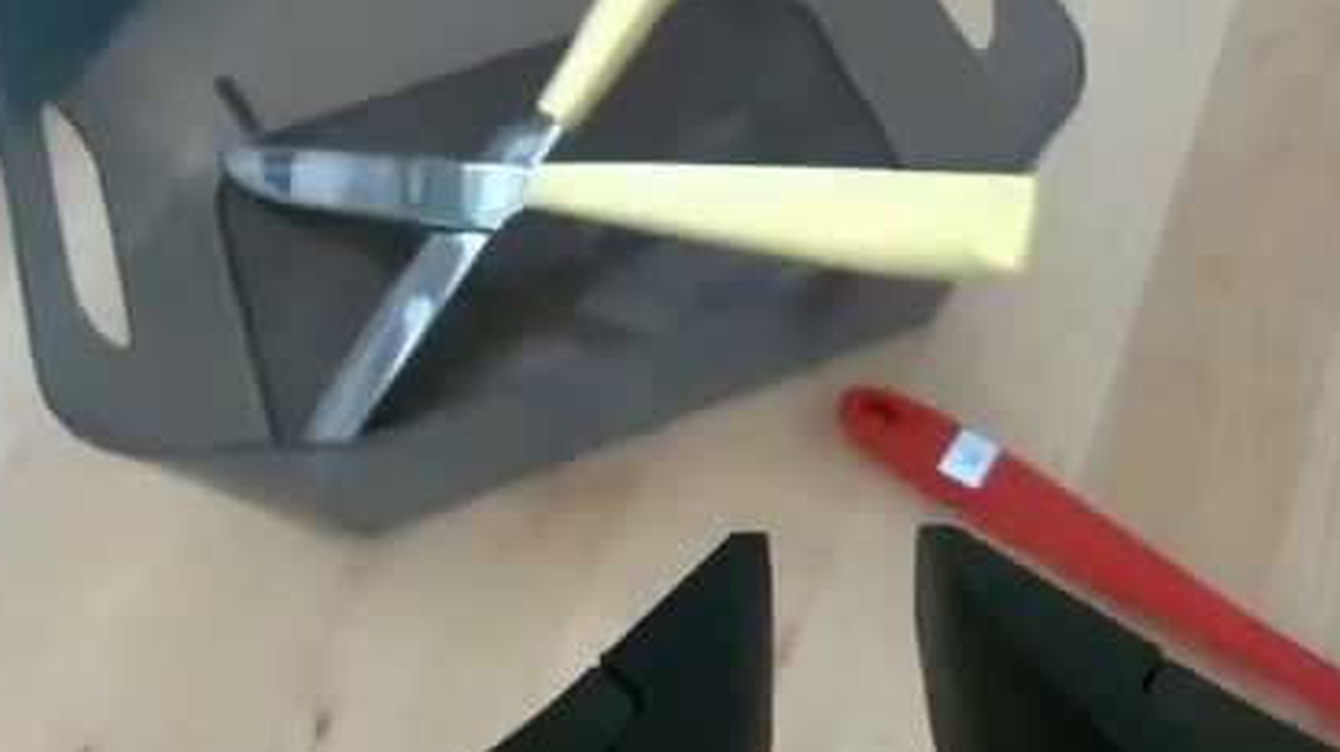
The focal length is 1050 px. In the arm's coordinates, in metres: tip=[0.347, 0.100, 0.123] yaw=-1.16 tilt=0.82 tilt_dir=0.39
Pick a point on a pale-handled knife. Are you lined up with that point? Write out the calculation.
Pale-handled knife: pixel (912, 224)
Going straight down, the gripper lands at: (776, 742)
Error right in the image ≈ 0.022 m
Error up in the image ≈ 0.079 m
Image right, in the arm's axes = (cos(yaw), sin(yaw)) = (cos(-1.16), sin(-1.16)) = (0.399, -0.917)
Image up, in the arm's axes = (-sin(yaw), cos(yaw)) = (0.917, 0.399)
Move = error right × image right + error up × image up = 0.022 × (0.399, -0.917) + 0.079 × (0.917, 0.399) = (0.081, 0.011) m
Goal = tip + move = (0.347, 0.100) + (0.081, 0.011) = (0.428, 0.111) m
Length of the move = √(0.081² + 0.011²) = 0.082 m
Lined up (within 0.02 m)? 0.082 ≥ 0.02, so no
